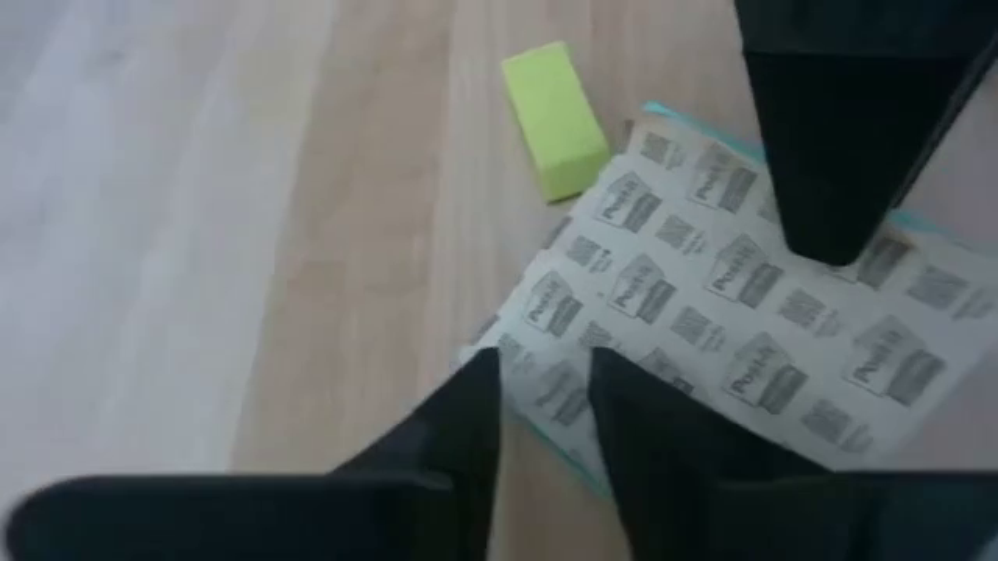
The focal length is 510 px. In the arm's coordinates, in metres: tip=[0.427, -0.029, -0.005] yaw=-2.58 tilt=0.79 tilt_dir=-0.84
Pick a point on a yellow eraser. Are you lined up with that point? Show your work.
Yellow eraser: at (566, 141)
Where the gripper would land if lowered straight down: (549, 373)
Offset right in the image: about 0.007 m
Offset up in the image: about 0.058 m
Image right, in the arm's axes = (cos(yaw), sin(yaw)) = (cos(-2.58), sin(-2.58)) = (-0.846, -0.533)
Image up, in the arm's axes = (-sin(yaw), cos(yaw)) = (0.533, -0.846)
Move = offset right * image right + offset up * image up = 0.007 * (-0.846, -0.533) + 0.058 * (0.533, -0.846) = (0.025, -0.053) m
Goal = tip + move = (0.427, -0.029) + (0.025, -0.053) = (0.452, -0.082) m
Distance to move = sqrt(0.025^2 + (-0.053)^2) = 0.059 m
Lined up (within 0.02 m)? 0.059 >= 0.02, so no
